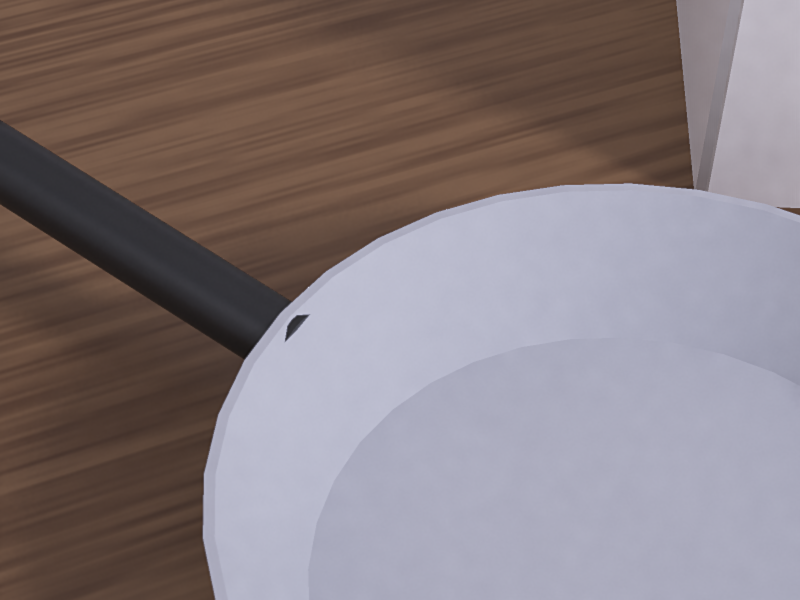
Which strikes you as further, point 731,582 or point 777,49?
point 777,49

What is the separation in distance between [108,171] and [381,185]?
0.309 feet

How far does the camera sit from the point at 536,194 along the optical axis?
1.878ft

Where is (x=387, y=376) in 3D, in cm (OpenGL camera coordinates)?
(-0.4, -2.3, -56.2)

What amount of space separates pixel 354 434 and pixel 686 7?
230mm

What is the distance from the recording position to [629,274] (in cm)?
58.2

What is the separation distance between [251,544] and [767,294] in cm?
18.4

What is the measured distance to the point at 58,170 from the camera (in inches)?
21.79

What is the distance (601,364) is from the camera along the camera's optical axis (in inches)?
22.81

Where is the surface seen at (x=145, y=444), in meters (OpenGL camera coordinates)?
(-0.076, -0.043, -0.559)

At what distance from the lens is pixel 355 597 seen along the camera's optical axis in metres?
0.517

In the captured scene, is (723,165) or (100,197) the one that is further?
(723,165)

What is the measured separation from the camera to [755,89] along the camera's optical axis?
60.1cm

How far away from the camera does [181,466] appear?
0.553m

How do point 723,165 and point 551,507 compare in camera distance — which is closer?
point 551,507

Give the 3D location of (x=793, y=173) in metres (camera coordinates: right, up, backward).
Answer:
(0.132, 0.042, -0.626)

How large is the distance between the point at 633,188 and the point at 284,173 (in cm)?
13.1

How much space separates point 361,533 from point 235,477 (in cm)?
4.9

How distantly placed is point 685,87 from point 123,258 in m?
0.236

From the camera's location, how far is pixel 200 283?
0.539 metres

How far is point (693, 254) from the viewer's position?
57.8 cm
